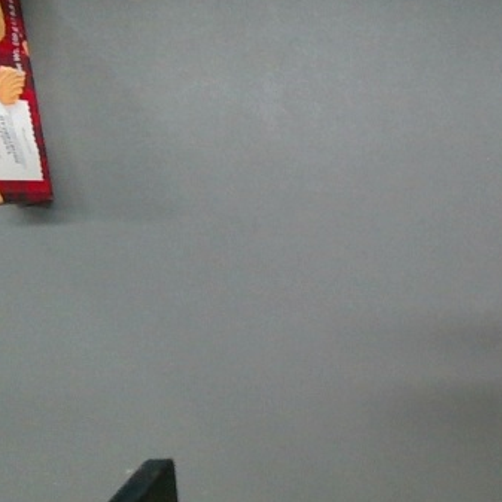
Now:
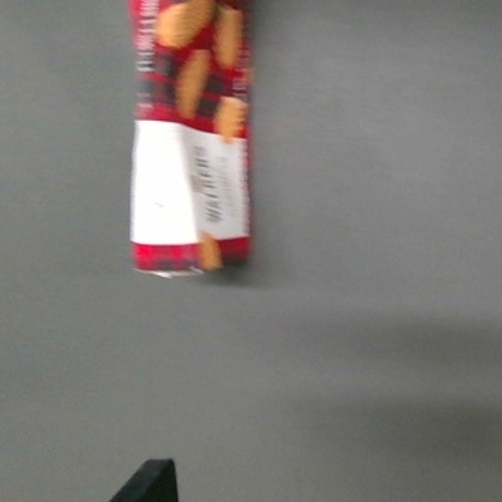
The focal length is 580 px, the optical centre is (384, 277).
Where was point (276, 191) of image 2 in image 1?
[63, 142]
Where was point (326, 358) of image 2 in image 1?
[125, 276]
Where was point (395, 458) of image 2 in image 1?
[192, 353]
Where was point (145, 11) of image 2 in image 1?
out of view
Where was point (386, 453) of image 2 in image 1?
[184, 350]
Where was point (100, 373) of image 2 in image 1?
out of view
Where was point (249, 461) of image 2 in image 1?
[76, 368]
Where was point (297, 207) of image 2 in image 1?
[82, 154]
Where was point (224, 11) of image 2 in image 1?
out of view
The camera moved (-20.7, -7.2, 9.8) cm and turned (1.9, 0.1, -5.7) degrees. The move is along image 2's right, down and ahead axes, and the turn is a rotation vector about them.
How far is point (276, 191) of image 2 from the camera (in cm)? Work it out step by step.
Same point in image 1: (63, 142)
Lens distortion: small
Without the rotation = (63, 142) rotated by (-1.9, -0.1, 5.7) degrees = (78, 131)
Parallax in x = 78 - 276 = -198 px
Pixels from centre = 78 - 384 = -306 px
Depth = (focal length · move right - pixels from centre · move ahead) / parallax = (580 · (-20.7) - (-306) · 9.8) / (-198) = (-12006 - (-2998.8)) / (-198) = -9007.2 / (-198) = 45.5 cm
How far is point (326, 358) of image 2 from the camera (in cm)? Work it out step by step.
Same point in image 1: (125, 276)
Lens distortion: small
Without the rotation = (125, 276) rotated by (-1.9, -0.1, 5.7) degrees = (124, 269)
Parallax in x = 124 - 326 = -202 px
Pixels from centre = 124 - 384 = -260 px
Depth = (focal length · move right - pixels from centre · move ahead) / parallax = (580 · (-20.7) - (-260) · 9.8) / (-202) = (-12006 - (-2548)) / (-202) = -9458 / (-202) = 46.8 cm
